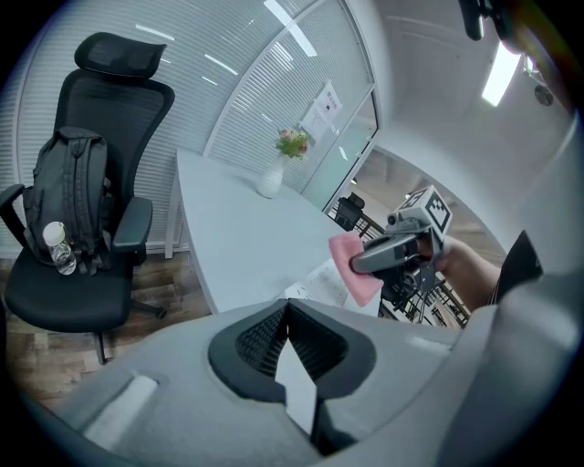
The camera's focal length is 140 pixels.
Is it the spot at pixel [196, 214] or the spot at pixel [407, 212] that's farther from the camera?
The spot at pixel [196, 214] is deeper.
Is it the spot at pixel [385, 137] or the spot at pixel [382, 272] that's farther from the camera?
The spot at pixel [385, 137] is deeper.
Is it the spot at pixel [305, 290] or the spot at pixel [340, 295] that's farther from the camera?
The spot at pixel [340, 295] is deeper.
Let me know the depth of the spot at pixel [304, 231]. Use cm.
Its depth is about 49.9 centimetres.
